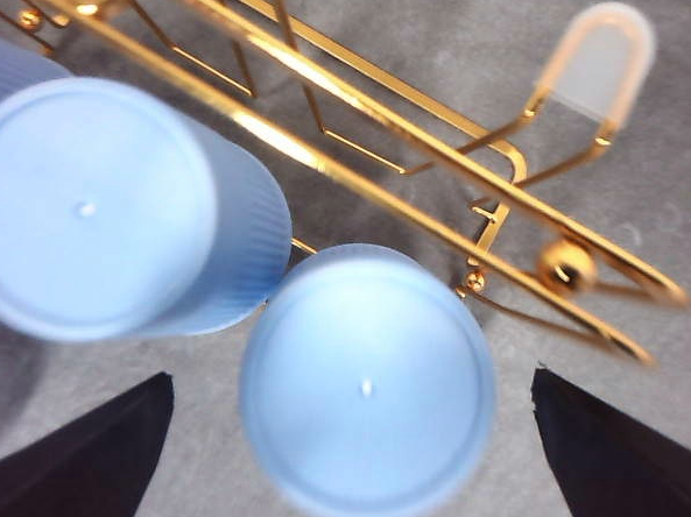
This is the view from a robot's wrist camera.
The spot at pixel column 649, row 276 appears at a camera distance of 102 mm.
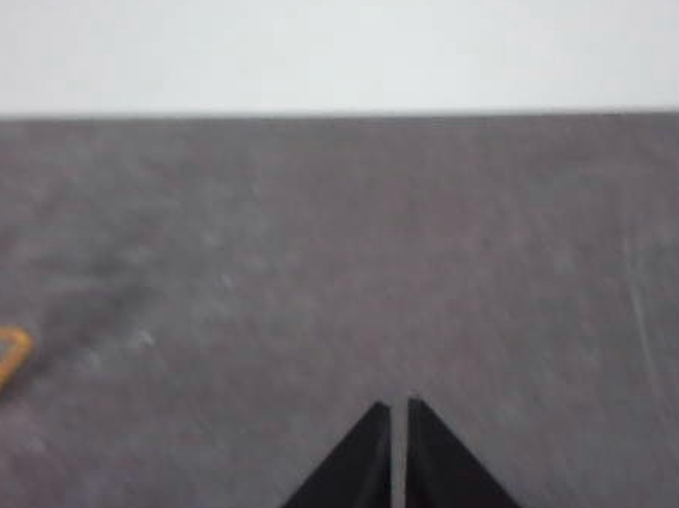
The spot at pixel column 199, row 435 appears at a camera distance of 312 mm.
